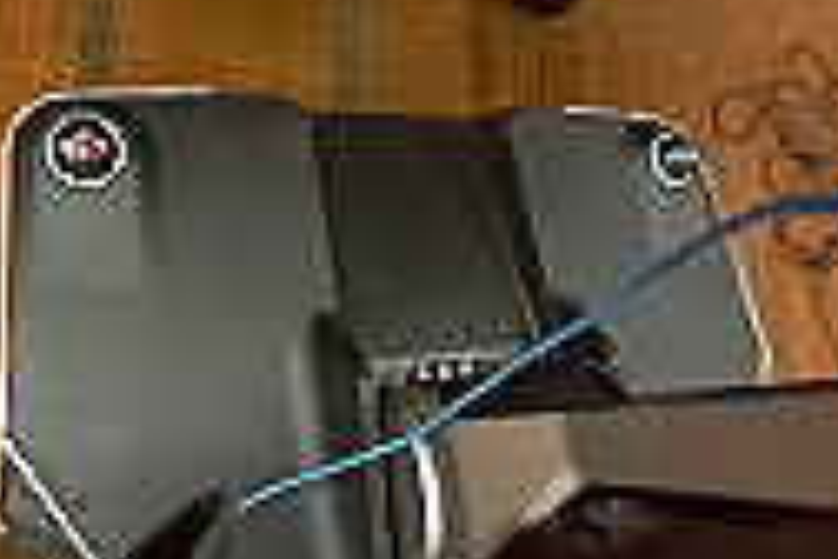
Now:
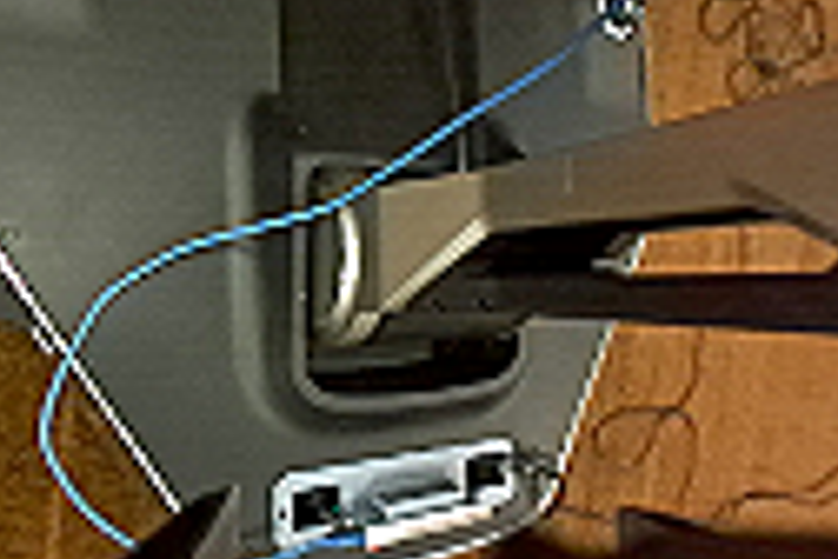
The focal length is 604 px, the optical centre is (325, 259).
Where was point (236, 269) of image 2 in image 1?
[312, 507]
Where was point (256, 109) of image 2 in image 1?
[317, 330]
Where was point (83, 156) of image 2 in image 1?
[149, 407]
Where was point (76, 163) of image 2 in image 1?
[143, 415]
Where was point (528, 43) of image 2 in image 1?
[584, 209]
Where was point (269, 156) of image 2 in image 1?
[333, 377]
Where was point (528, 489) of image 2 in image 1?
out of view
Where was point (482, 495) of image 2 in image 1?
out of view
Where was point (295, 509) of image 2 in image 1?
out of view
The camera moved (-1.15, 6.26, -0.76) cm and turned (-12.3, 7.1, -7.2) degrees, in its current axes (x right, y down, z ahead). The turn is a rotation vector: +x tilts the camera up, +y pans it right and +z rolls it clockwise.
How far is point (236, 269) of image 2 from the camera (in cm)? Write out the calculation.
Match in image 1: (312, 507)
Lens distortion: small
With the camera's turn undone = (312, 507) rotated by (12.3, -7.1, 7.2) degrees = (218, 360)
Shift in y = 360 - 269 = 91 px
Pixels from centre = 360 - 259 = 101 px
Depth = (focal length * move down - pixels from centre * move ahead) / shift = (604 * 6.26 - 101 * (-0.76)) / 91 = (3781.04 - (-76.76)) / 91 = 3857.8 / 91 = 42.4 cm
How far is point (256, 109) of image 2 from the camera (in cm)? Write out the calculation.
Match in image 1: (317, 330)
Lens distortion: small
With the camera's turn undone = (317, 330) rotated by (12.3, -7.1, 7.2) degrees = (241, 194)
Shift in y = 194 - 109 = 85 px
Pixels from centre = 194 - 259 = -65 px
Depth = (focal length * move down - pixels from centre * move ahead) / shift = (604 * 6.26 - (-65) * (-0.76)) / 85 = (3781.04 - 49.4) / 85 = 3731.64 / 85 = 43.9 cm
